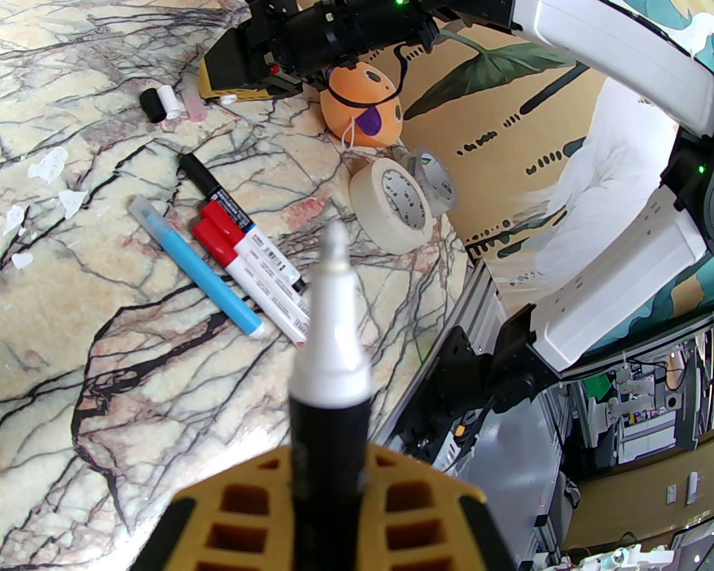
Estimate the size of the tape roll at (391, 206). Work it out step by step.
Real size: about 11.1 cm
Edges: (366, 165), (416, 248)
Apparent size = sqrt((416 - 366)^2 + (248 - 165)^2) = 97 px
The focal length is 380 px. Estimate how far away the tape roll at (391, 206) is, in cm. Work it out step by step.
Distance = focal length * real size / apparent size = 380 * 11.1 / 97 = 43.5 cm
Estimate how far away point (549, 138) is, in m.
0.488
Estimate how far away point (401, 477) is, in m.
0.067
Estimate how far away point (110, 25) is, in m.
0.261
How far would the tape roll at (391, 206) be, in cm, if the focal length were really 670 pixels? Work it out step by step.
Distance = focal length * real size / apparent size = 670 * 11.1 / 97 = 76.7 cm
